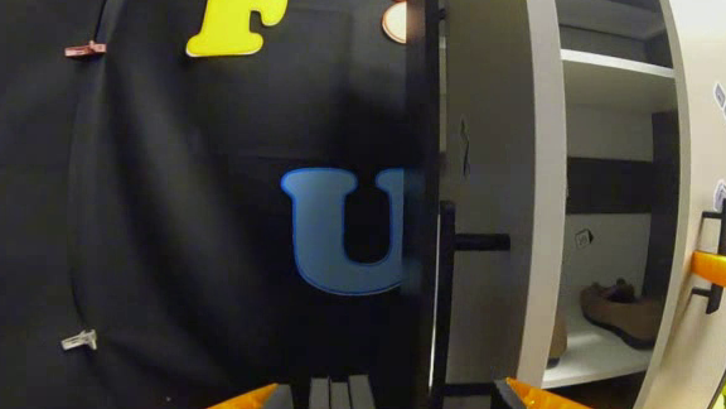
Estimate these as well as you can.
The spot at x=327, y=260 appears at a camera distance of 924 millimeters.
Comparing how far the spot at x=381, y=138 and the spot at x=498, y=148 are from the camera, the farther is the spot at x=381, y=138.
Going straight from the spot at x=494, y=54 to the spot at x=545, y=274 covers 152 millimeters.
How much farther the spot at x=141, y=184 is than the spot at x=494, y=54 from the camera: 589 millimeters.
Looking at the spot at x=506, y=341 and the spot at x=545, y=274, the camera sits closer to the spot at x=545, y=274.
